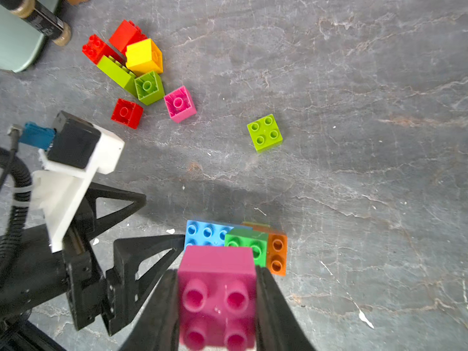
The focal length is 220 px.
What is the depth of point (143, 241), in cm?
18.1
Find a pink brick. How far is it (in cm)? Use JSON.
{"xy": [179, 103], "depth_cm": 29.1}
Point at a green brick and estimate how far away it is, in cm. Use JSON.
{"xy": [266, 135], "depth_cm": 24.8}
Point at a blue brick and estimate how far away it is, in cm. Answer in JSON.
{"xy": [203, 232], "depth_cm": 20.7}
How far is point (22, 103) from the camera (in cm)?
39.6
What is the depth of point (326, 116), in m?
0.253
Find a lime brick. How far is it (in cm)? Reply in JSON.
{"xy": [119, 73], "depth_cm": 30.5}
